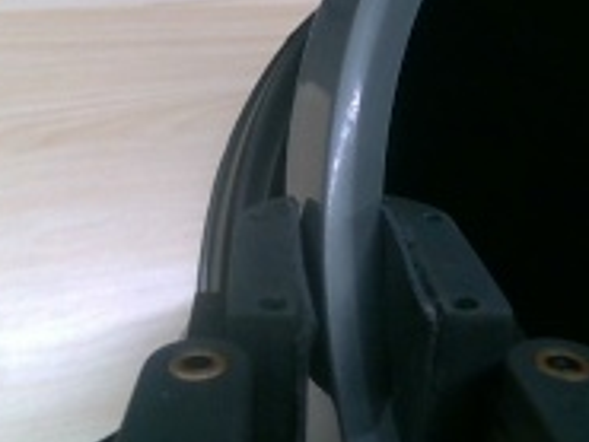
Checking: how far is the round dark bucket at (345, 151) from my camera right now? I'd say 0.099 meters.
If I'm looking through this camera, how far away is the spot at (141, 198)? The spot at (141, 198) sits about 0.417 meters away.
I'm trying to figure out how much farther back the spot at (249, 255) is than the spot at (227, 408). Any idea? Estimated 0.025 meters.
please estimate depth for the spot at (20, 278) I'd say 0.378 meters.
